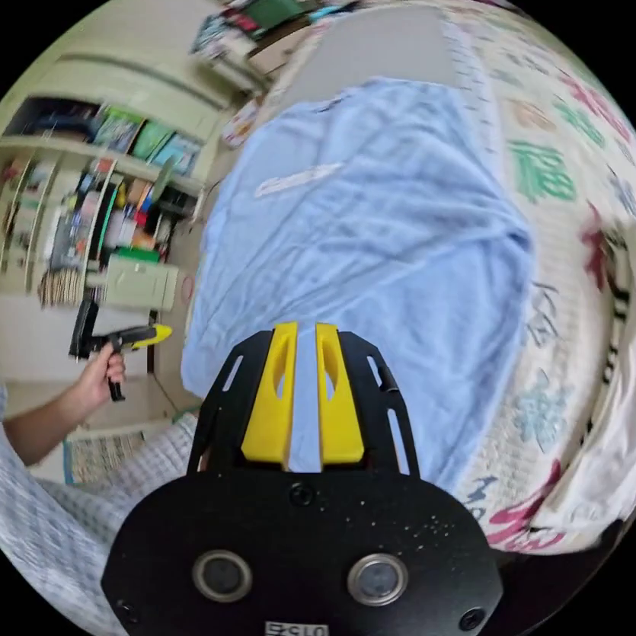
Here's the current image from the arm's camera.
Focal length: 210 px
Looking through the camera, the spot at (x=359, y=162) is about 27.9 cm away.
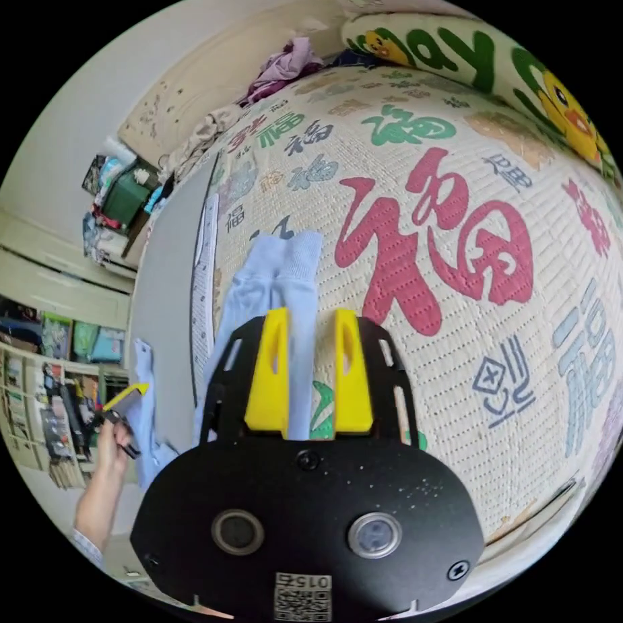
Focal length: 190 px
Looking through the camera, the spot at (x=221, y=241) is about 32.4 cm away.
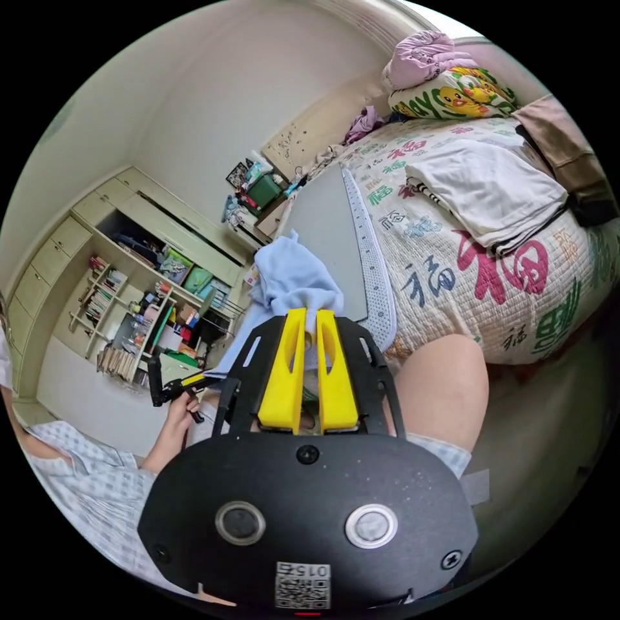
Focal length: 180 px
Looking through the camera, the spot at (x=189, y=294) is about 201.4 cm away.
